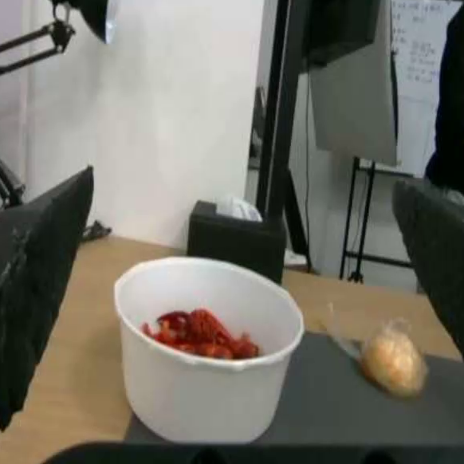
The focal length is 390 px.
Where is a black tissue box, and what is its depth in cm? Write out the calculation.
Position in the image: (235, 237)
Edge pixels: (188, 229), (284, 254)
Size in the image = √((284 − 188)² + (254 − 229)²) = 99 px
Actual size ≈ 19.6 cm
Distance = focal length × actual size ÷ size in the image = 390 × 19.6 ÷ 99 = 77.2 cm
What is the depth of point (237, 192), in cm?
89.9
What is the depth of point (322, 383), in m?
0.530
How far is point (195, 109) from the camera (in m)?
0.888
